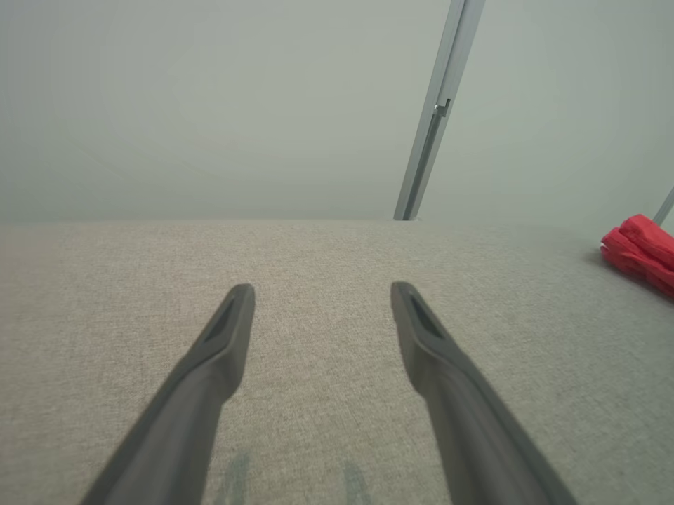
**Farther one, pixel (507, 210) or pixel (93, 66)?**
pixel (507, 210)

**how far behind pixel (96, 293), depth-wise, is pixel (602, 163) in inches? Roughly is fine. Write numbers in words.**
twenty-eight inches

**I'd like the distance from the camera to pixel (124, 225). Give it in inches. Roughly is fine. Write numbers in words.**
twelve inches

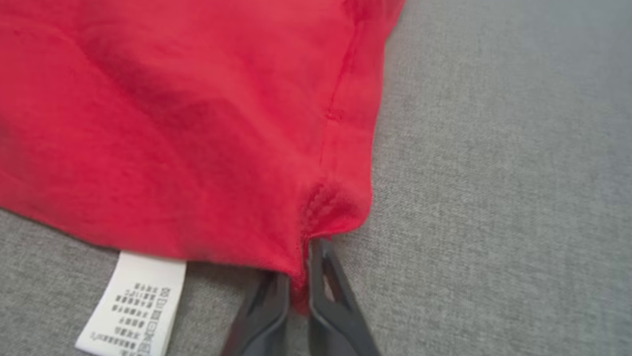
**Farther one, the garment at (102, 59) or pixel (77, 276)?**
the garment at (102, 59)

**I'd like the distance from the camera to pixel (610, 232). Give it in inches. Roughly is fine. Write numbers in words.**
five inches

